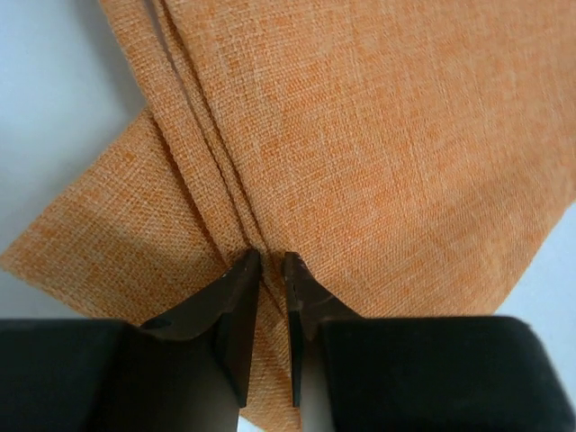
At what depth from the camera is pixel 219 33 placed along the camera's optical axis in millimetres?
135

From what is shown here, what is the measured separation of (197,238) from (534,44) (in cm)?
23.1

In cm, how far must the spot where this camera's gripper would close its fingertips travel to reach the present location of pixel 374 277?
5.1

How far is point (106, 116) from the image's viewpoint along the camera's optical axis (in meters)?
0.135

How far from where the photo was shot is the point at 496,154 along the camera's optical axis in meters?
0.203

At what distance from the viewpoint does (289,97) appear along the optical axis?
14.9 cm

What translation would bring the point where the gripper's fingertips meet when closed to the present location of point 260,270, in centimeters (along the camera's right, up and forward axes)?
(-0.6, -0.3, -0.9)

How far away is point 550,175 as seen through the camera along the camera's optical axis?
219mm

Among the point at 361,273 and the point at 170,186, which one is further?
the point at 361,273

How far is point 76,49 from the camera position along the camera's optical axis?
0.131 metres

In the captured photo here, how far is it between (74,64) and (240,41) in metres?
0.063

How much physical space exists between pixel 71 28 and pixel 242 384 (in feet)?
0.458

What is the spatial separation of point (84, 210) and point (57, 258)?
0.018 m

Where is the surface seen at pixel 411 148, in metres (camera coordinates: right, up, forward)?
(0.061, 0.036, 0.177)

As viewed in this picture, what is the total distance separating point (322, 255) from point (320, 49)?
91mm

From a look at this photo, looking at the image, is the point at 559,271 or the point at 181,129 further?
the point at 559,271

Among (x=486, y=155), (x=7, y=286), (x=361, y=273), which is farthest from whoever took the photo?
(x=486, y=155)

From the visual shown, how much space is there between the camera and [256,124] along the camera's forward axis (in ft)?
0.468

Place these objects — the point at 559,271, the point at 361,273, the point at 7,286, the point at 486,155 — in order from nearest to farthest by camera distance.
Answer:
the point at 7,286 < the point at 361,273 < the point at 486,155 < the point at 559,271

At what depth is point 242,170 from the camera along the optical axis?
140mm

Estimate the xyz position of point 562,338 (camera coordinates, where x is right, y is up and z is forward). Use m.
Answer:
(0.188, -0.082, 0.242)

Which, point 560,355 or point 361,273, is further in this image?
point 560,355

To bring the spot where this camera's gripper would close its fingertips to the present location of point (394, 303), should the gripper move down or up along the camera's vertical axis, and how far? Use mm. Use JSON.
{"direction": "down", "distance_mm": 24}

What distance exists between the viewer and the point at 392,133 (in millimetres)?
172

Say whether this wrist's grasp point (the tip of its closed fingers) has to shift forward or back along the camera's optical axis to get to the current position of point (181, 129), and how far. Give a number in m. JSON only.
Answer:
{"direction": "back", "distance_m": 0.020}

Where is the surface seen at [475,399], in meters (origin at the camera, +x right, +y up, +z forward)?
(0.016, -0.015, 0.030)

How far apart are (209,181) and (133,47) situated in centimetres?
5.3
